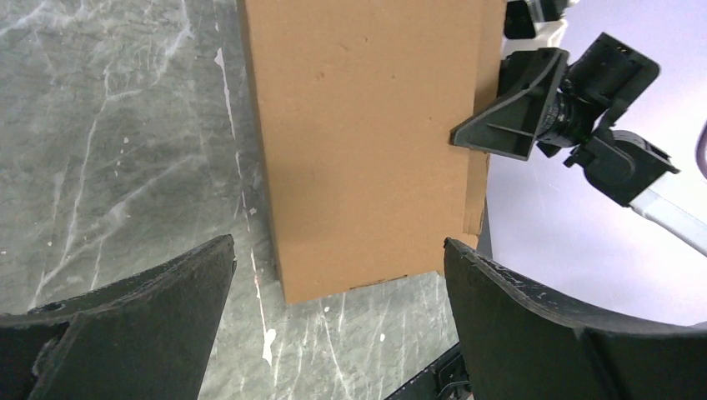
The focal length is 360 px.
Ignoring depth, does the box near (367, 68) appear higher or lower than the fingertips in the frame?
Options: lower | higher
higher
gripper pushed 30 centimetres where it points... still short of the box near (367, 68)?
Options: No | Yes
No
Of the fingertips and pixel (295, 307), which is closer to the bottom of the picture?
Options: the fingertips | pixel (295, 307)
pixel (295, 307)
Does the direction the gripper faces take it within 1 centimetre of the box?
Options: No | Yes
No
